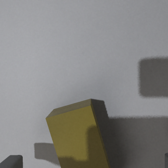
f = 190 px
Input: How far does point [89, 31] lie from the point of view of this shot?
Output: about 5.1 in
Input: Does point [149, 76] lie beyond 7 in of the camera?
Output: no
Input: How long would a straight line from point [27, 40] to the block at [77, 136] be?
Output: about 2.9 in
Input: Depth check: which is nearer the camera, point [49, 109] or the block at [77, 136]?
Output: the block at [77, 136]
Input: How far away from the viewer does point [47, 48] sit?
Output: about 5.2 in
